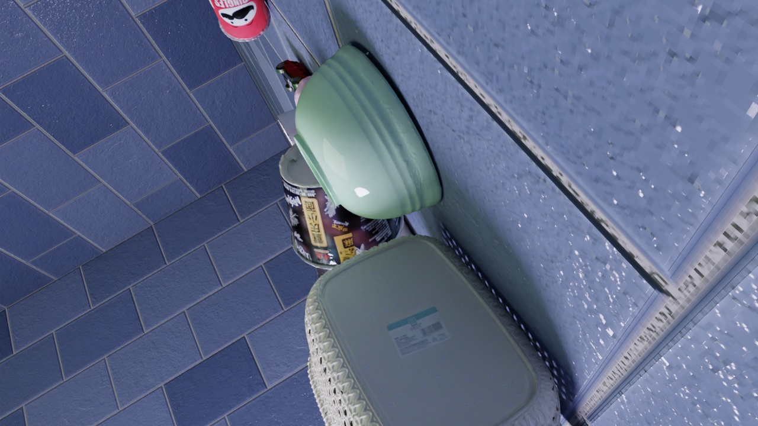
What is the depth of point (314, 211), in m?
0.562
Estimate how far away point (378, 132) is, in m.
0.407
